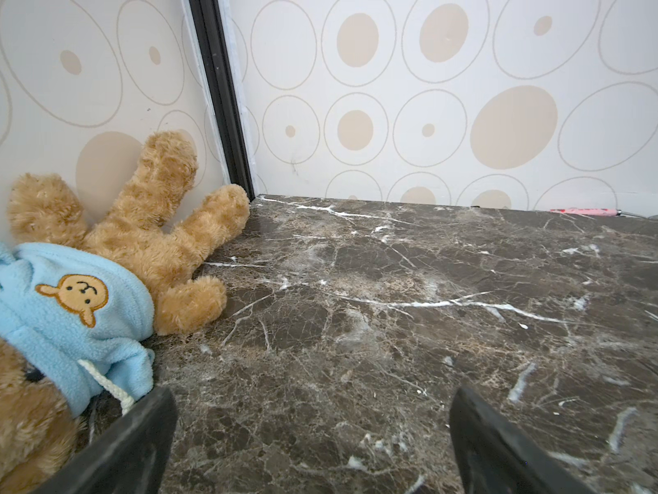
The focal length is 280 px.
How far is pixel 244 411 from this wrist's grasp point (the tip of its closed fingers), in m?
0.13

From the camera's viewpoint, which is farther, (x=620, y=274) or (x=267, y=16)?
(x=267, y=16)

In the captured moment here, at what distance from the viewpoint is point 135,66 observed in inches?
12.14

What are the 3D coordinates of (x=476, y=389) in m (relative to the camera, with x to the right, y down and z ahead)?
(0.108, 0.098, 0.211)

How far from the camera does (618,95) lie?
1.223 ft

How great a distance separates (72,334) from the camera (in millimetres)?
166

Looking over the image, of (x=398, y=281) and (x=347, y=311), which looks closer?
(x=347, y=311)

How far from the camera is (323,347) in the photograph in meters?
0.24

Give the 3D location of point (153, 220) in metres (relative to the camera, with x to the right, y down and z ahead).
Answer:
(-0.191, -0.027, 0.287)

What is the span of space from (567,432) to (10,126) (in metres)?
0.46

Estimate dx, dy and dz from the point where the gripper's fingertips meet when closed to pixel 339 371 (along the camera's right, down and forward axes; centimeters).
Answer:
(1.4, 4.3, 12.8)

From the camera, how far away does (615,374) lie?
0.22 metres

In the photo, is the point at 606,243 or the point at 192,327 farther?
the point at 606,243

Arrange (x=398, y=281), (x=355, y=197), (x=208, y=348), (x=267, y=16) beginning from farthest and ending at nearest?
(x=355, y=197), (x=267, y=16), (x=398, y=281), (x=208, y=348)

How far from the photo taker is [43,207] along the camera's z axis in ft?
0.69

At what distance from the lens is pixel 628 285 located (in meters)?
0.29

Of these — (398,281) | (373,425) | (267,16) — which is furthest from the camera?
(267,16)

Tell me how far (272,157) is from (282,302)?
30.6 centimetres

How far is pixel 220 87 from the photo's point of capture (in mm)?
424

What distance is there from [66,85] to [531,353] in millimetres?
464

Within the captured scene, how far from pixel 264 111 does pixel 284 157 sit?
78mm

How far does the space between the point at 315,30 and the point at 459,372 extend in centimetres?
43.5

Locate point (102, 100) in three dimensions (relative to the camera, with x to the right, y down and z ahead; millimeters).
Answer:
(-238, -143, 273)

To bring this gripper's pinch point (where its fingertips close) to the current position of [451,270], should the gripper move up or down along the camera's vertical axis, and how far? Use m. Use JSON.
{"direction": "up", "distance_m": 0.026}

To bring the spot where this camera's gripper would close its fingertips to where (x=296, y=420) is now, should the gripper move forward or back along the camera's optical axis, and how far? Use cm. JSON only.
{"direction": "forward", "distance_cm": 9.9}

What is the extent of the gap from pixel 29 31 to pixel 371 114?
0.39 metres

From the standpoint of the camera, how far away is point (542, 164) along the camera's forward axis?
42.5 centimetres
